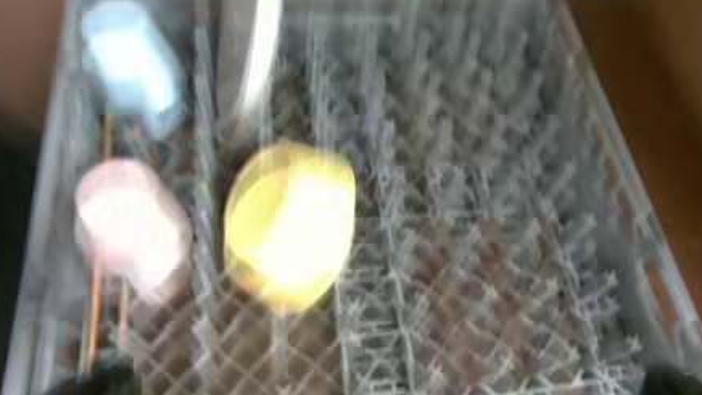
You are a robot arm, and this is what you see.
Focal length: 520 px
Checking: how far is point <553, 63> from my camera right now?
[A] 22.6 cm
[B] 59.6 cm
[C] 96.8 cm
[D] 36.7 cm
[B] 59.6 cm
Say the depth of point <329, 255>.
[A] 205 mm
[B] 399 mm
[B] 399 mm
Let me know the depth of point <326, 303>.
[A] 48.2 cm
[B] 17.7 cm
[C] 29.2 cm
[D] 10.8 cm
[A] 48.2 cm
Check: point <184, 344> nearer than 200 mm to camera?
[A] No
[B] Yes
[A] No
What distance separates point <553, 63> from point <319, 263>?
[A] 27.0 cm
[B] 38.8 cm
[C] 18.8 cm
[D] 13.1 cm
[B] 38.8 cm
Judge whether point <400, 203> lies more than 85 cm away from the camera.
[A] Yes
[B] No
[B] No
